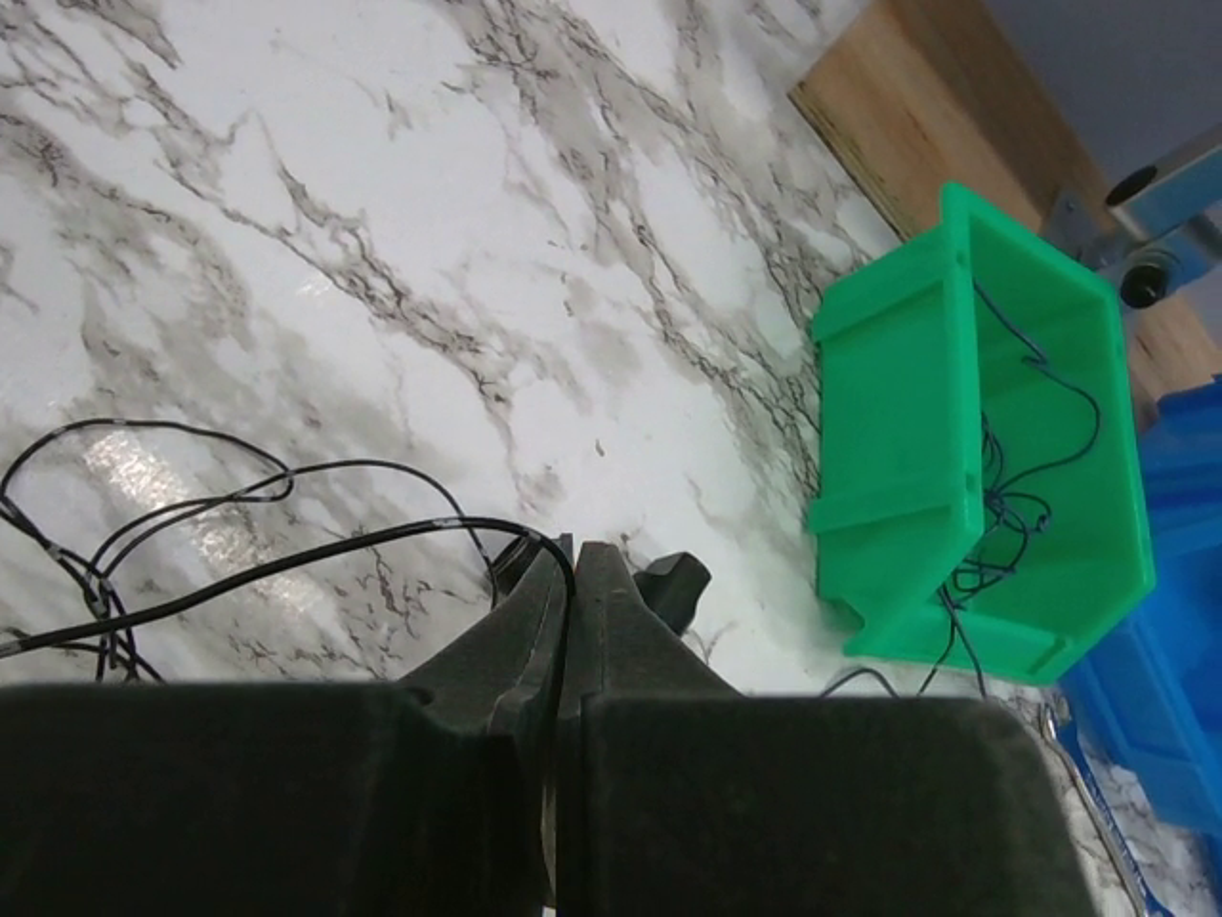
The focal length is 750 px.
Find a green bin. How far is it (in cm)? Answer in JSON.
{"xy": [919, 358], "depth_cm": 28.4}
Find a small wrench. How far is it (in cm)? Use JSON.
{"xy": [1058, 734], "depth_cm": 36.9}
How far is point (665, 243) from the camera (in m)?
0.311
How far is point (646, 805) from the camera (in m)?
0.031
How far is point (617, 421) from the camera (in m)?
0.278
